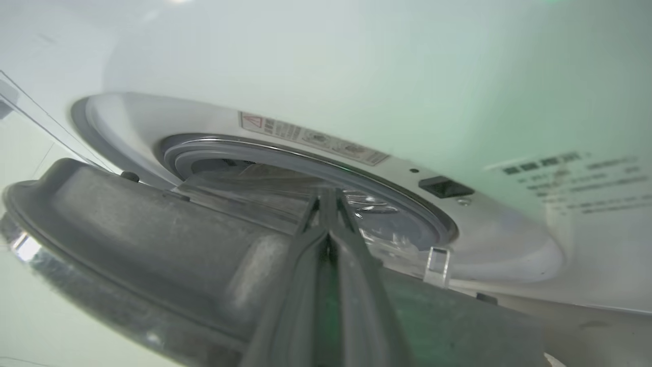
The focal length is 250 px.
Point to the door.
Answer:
[127, 230]

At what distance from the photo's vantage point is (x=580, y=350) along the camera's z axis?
38.0 centimetres

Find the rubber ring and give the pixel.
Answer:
(229, 146)
